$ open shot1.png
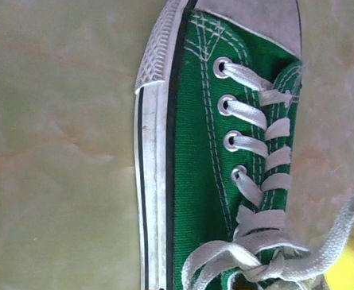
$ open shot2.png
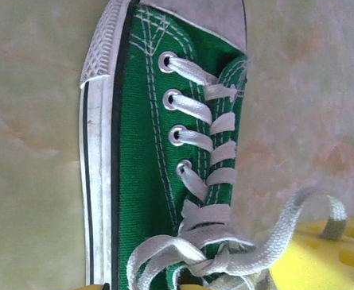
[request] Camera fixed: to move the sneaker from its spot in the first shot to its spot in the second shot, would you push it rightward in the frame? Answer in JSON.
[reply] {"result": "no"}
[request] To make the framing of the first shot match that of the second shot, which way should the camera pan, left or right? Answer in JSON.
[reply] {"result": "right"}
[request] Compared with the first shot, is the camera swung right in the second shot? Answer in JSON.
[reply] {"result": "yes"}
